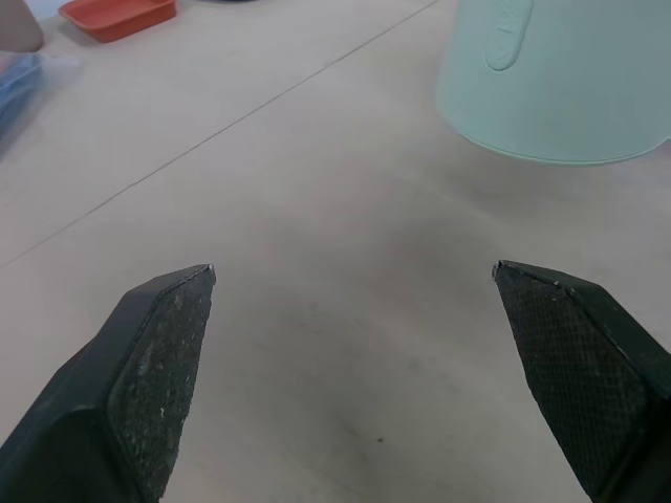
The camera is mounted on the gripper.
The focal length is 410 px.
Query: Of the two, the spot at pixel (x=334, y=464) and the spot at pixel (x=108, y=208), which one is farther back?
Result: spot at pixel (x=108, y=208)
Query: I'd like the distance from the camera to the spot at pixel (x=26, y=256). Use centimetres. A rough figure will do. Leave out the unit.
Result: 23
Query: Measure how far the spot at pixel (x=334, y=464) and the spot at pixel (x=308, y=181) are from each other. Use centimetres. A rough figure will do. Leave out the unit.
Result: 16
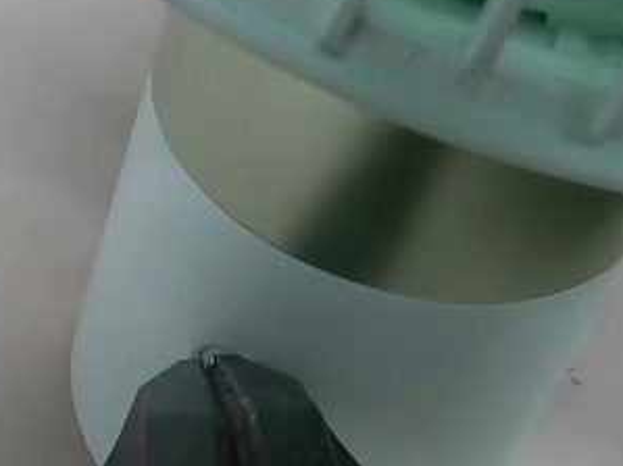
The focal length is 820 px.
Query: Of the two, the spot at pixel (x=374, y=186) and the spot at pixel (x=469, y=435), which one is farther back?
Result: spot at pixel (x=469, y=435)
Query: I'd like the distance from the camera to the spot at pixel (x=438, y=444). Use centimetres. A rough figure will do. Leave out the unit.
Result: 10
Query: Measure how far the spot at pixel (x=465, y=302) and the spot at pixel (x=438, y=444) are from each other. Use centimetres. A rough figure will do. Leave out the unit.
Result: 2
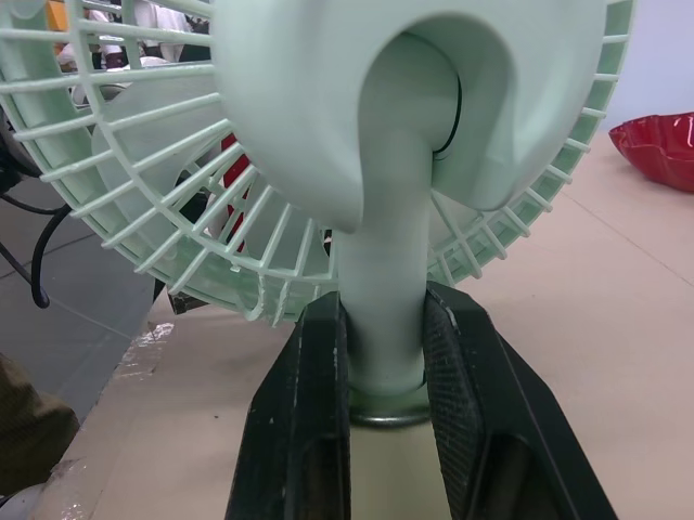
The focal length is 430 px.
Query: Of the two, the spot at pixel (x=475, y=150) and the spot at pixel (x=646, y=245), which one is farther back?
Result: spot at pixel (x=646, y=245)
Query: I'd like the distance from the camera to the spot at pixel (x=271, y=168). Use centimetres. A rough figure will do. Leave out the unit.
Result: 6
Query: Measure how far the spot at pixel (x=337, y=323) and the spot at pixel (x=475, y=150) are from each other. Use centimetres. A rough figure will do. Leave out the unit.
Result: 4
